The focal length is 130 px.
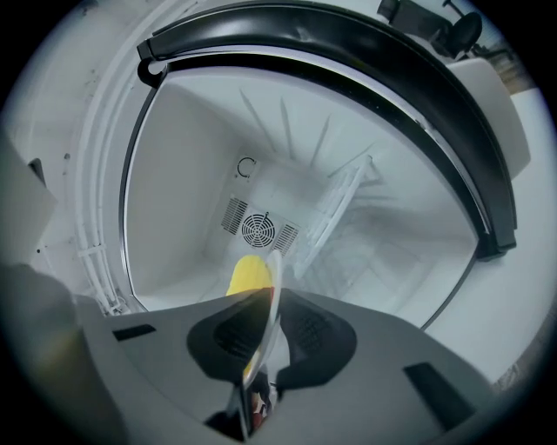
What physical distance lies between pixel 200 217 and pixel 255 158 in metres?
0.185

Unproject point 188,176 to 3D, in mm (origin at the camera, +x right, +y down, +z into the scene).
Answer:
(-148, -79, 194)

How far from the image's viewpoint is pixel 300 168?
25.6 centimetres

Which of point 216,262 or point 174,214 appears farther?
point 216,262

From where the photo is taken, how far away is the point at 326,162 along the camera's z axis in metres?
0.166

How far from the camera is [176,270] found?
26.0 cm

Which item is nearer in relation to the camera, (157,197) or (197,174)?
(157,197)

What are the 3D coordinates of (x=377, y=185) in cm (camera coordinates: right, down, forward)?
(12.8, -4.7, 13.8)

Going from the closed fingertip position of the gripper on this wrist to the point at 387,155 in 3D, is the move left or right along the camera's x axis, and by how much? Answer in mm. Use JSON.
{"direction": "right", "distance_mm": 97}

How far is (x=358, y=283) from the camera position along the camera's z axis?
0.238 m

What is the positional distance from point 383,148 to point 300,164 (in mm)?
178

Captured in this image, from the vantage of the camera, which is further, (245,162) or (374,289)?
(245,162)

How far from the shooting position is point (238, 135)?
8.50 inches

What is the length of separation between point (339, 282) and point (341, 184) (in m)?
0.253

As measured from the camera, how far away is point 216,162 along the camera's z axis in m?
0.236

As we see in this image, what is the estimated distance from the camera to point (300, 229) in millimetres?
290

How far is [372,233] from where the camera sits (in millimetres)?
256

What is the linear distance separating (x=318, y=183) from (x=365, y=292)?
238 mm

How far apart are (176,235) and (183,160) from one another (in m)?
0.149

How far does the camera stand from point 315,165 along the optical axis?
0.204 m

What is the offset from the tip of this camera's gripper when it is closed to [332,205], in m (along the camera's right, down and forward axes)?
(0.071, -0.072, 0.032)

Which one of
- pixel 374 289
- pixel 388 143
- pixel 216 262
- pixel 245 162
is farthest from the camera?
pixel 216 262

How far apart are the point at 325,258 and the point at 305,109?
287mm

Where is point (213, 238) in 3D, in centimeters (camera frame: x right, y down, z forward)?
(-16.5, 4.1, 33.1)

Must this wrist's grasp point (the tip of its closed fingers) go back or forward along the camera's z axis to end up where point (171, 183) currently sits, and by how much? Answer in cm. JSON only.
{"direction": "forward", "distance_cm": 6.1}

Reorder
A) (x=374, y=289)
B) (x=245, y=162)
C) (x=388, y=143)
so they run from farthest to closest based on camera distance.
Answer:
(x=245, y=162) > (x=374, y=289) > (x=388, y=143)

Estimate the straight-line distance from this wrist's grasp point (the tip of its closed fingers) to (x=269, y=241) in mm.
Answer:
198
